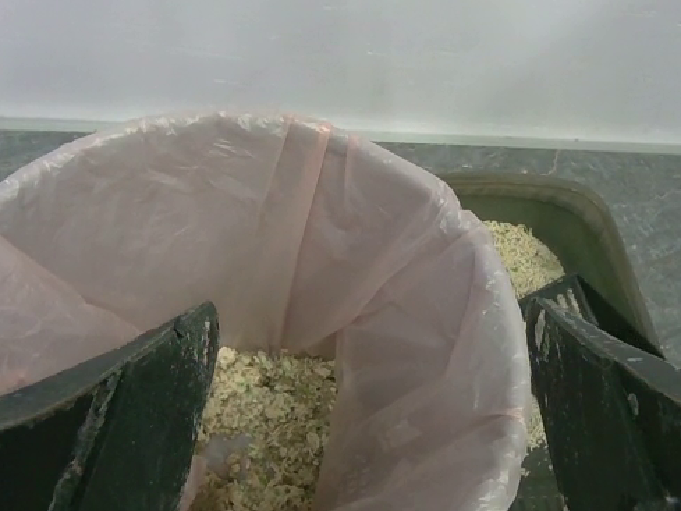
What's the z-distance of the spot at (566, 144) from the camera?
0.723 m
camera distance: the spot at (10, 485) less than the spot at (517, 92)? (Y/N)
Y
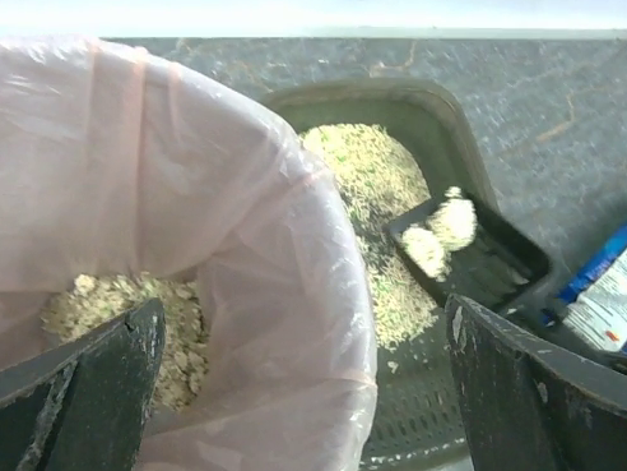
What's the z-distance of the spot at (166, 292) from the camera?
0.422 m
camera distance: the spot at (269, 119) less than the spot at (417, 230)? (Y/N)
Y
